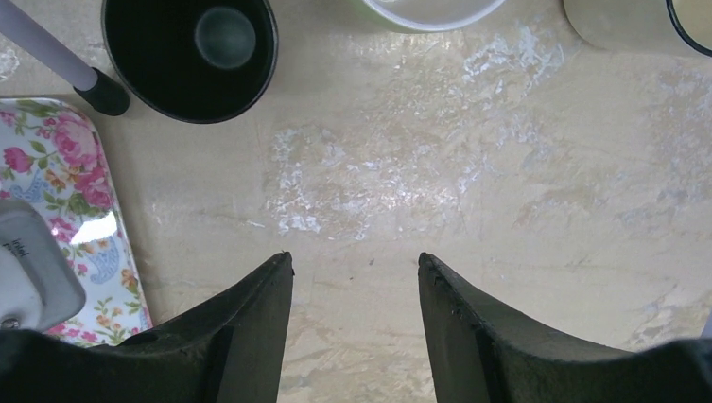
**What depth would a depth sensor at the camera report for the tripod leg @ (26,32)?
A) 4 inches B) 7 inches**
B

**Out of pixel (511,199) and pixel (462,288), which is closer in?
A) pixel (462,288) B) pixel (511,199)**
A

**Which is at less depth: pixel (593,236) or pixel (77,36)?
A) pixel (593,236) B) pixel (77,36)**
B

**Which one is less deep in the scene, pixel (609,316) or the dark brown cup @ (189,42)?
A) pixel (609,316) B) the dark brown cup @ (189,42)**
B

**In this picture, how far from the camera is the tray @ (63,169)?
A) 5 inches B) 10 inches**
B

**At what distance from the camera does pixel (613,170) appear?
A) 8 inches B) 12 inches**
B

**Pixel (244,148): less than 13 inches from camera?
A) No B) Yes**
B

**dist the dark brown cup @ (189,42) to the tripod leg @ (26,32)?
A) 2 inches B) 3 inches**
B

